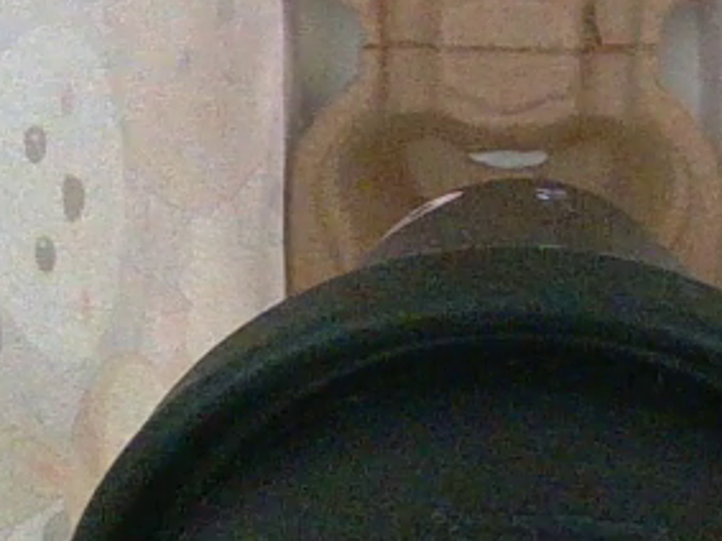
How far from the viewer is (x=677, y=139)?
10.56 inches

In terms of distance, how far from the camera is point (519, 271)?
0.080 m

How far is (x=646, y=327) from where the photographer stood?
0.076 meters

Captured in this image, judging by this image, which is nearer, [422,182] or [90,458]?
[90,458]

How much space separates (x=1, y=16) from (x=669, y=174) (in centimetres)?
18.2

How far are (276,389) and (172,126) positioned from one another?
0.122 metres

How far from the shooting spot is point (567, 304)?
0.249 ft

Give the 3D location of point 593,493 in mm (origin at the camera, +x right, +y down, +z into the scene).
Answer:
(16, 15, 67)

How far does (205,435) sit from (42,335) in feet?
0.271

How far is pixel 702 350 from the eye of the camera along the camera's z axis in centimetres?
7.6

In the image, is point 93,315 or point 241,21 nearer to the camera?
point 93,315

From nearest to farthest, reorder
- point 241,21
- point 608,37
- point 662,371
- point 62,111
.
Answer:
point 662,371 < point 62,111 < point 241,21 < point 608,37

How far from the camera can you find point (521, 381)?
78 millimetres

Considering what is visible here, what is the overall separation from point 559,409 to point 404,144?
0.197 m

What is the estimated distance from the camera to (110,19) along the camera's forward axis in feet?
0.564

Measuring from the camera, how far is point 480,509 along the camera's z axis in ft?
0.217

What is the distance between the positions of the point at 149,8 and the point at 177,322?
58 millimetres

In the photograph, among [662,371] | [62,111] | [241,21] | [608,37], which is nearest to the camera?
[662,371]

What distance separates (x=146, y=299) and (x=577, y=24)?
14.1 cm

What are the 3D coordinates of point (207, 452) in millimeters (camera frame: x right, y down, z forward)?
(-13, 15, 85)

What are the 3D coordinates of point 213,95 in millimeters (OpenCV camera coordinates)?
(-29, -34, 210)

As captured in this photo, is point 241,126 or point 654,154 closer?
point 241,126

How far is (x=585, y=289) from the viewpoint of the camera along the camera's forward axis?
7.7cm
